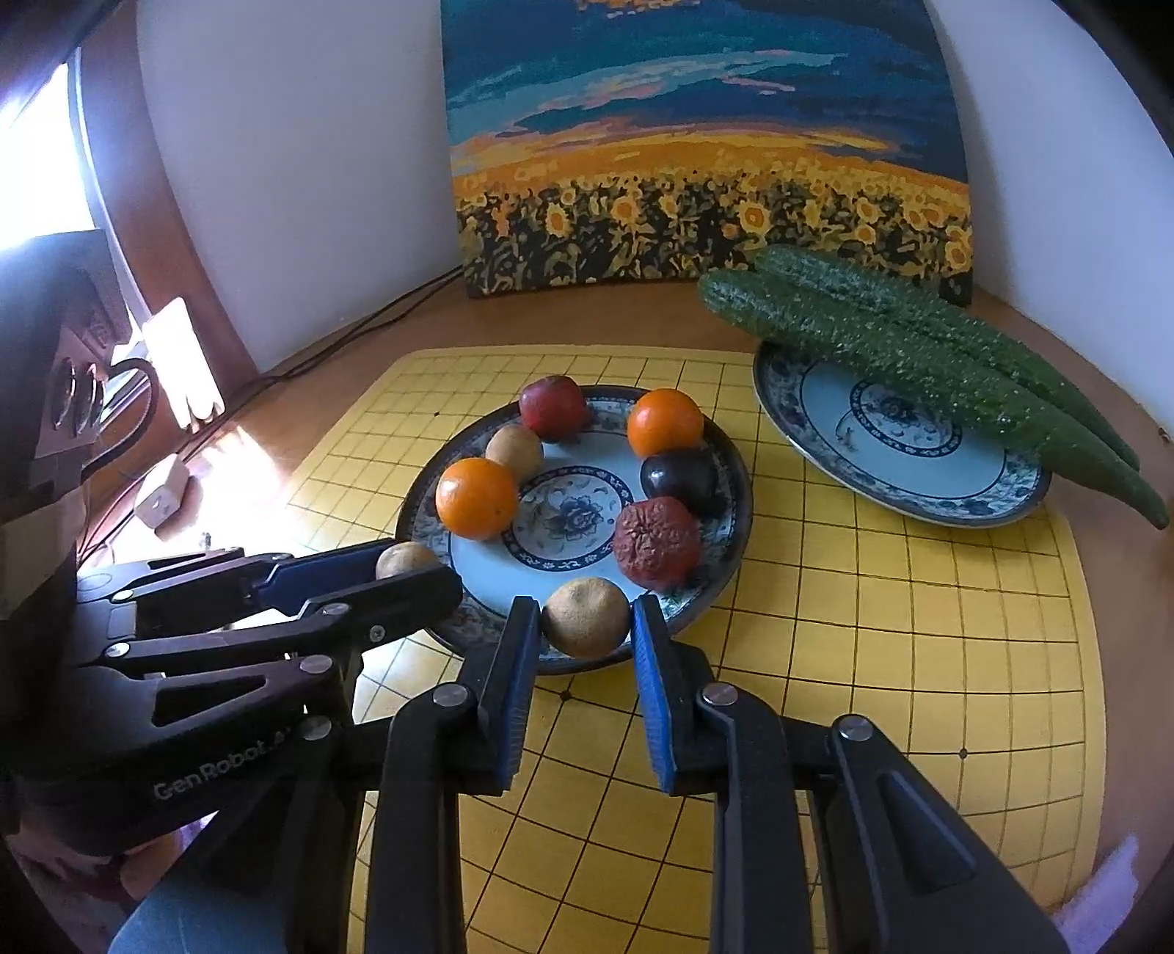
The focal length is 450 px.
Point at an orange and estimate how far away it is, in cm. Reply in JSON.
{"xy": [475, 492], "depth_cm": 17.0}
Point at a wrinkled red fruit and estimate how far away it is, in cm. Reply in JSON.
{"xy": [658, 534], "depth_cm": 14.0}
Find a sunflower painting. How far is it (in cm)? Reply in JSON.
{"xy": [621, 137], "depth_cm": 29.8}
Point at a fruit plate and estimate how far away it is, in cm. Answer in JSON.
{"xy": [556, 541], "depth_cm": 18.0}
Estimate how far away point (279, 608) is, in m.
0.121
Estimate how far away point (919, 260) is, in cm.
27.6
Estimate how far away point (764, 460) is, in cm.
19.5
